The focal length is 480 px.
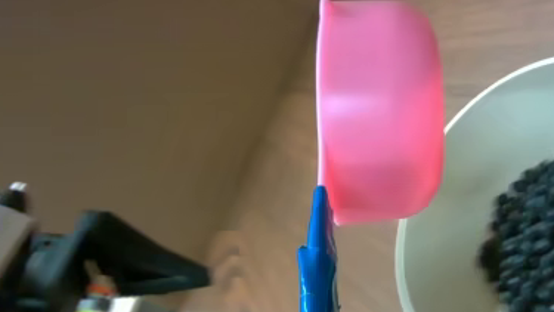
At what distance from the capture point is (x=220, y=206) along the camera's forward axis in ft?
3.230

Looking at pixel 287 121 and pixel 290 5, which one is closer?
pixel 287 121

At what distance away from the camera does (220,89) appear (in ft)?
3.068

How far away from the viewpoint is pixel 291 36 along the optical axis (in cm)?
94.1

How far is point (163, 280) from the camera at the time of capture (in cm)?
30.8

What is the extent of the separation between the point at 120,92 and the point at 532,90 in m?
0.778

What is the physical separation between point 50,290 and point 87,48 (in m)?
0.704

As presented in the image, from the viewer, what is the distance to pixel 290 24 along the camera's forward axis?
936 millimetres

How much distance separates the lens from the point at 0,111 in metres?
0.886

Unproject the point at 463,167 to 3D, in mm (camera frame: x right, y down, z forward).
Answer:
(121, 7, 299)

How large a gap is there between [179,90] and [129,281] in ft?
2.118

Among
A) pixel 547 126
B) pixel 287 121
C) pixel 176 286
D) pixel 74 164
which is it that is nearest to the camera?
pixel 547 126

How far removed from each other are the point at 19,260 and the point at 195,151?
69.4cm

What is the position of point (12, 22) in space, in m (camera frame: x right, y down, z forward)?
(-0.436, -0.219, 0.861)

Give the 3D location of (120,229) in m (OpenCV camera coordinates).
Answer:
(-0.094, 0.045, 0.300)

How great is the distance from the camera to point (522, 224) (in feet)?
0.902

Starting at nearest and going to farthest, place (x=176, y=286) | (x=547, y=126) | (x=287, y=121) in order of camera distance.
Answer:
1. (x=547, y=126)
2. (x=176, y=286)
3. (x=287, y=121)

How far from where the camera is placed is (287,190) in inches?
29.30

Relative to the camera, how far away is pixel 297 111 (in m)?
0.828

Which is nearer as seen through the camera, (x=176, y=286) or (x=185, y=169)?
(x=176, y=286)

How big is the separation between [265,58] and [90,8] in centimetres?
30.9

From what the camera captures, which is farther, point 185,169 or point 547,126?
point 185,169

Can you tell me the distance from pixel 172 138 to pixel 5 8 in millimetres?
336
